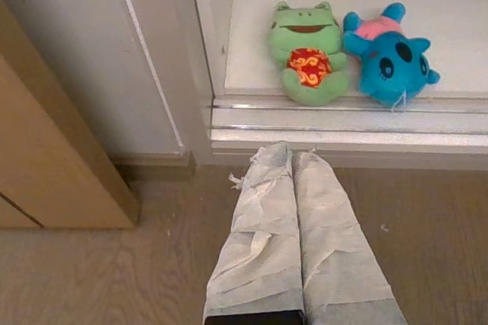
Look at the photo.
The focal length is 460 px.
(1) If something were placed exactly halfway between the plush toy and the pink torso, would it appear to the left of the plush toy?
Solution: no
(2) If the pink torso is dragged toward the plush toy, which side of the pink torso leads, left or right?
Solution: left
